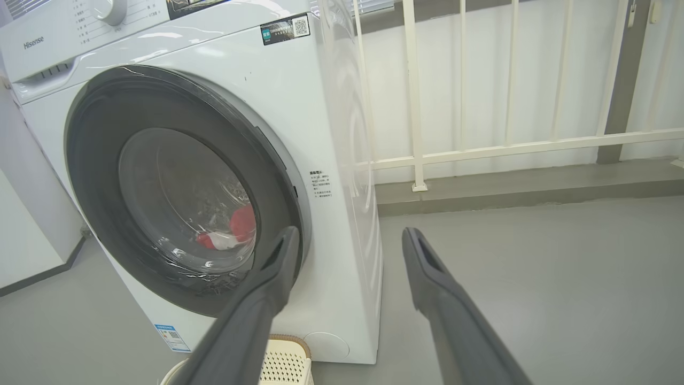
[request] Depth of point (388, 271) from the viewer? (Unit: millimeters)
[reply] Around 948 millimeters.
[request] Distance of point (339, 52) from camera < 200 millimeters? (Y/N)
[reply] N
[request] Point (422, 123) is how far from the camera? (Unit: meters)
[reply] 1.306 meters from the camera.
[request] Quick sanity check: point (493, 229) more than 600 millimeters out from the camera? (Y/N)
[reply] Y
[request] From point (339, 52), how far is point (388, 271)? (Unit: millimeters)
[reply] About 718 millimeters.
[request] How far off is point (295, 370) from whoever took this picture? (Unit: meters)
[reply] I'd say 0.619 meters.
